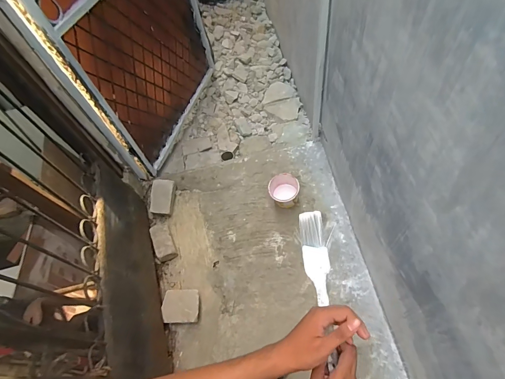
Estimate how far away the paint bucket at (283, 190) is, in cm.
168.7
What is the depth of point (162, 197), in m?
1.716
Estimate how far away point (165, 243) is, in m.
1.589
